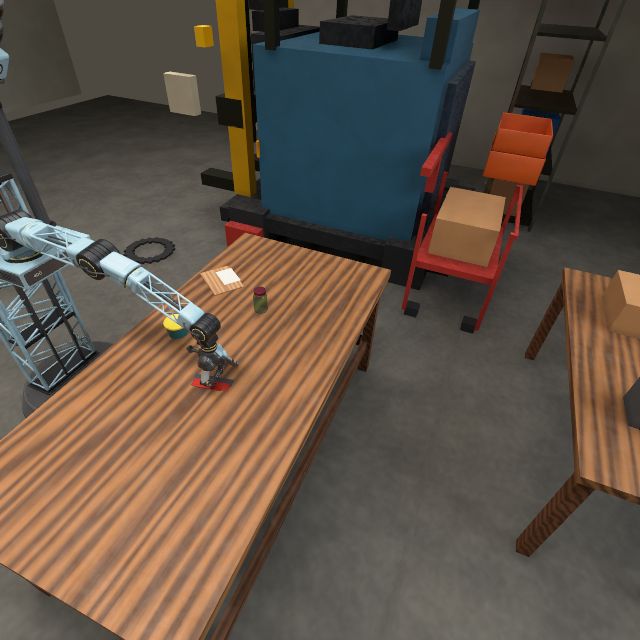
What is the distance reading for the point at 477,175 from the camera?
5.587 meters

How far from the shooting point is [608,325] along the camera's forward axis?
2094 mm

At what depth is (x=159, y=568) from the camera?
1.136 metres

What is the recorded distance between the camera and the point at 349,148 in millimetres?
3147

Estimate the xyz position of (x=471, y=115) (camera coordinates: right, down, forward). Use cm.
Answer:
(200.5, -270.7, 542.2)

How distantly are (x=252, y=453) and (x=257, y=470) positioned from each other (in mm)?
67

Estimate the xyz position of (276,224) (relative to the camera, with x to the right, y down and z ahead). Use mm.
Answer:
(-395, -867, 3718)

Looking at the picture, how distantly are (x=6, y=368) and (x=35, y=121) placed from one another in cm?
586.0

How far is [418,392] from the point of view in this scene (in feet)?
8.709

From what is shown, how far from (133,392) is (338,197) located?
242.0 centimetres

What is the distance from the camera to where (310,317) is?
1.976 m

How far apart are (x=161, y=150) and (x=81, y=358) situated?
4.474 metres

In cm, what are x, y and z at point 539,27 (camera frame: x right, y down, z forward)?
(201.8, -268.9, 376.6)

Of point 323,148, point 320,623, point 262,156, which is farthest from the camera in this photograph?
point 262,156

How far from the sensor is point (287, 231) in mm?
3717

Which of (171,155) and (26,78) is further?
(26,78)

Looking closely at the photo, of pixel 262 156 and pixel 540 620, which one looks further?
pixel 262 156

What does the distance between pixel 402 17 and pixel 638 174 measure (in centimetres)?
405.8

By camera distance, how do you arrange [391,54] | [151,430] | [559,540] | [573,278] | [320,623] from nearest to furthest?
[151,430] < [320,623] < [559,540] < [573,278] < [391,54]

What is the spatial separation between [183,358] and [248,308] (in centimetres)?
41.6

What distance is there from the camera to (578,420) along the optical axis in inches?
64.94

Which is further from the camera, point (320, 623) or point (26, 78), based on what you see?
point (26, 78)

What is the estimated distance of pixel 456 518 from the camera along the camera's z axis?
2.049 metres
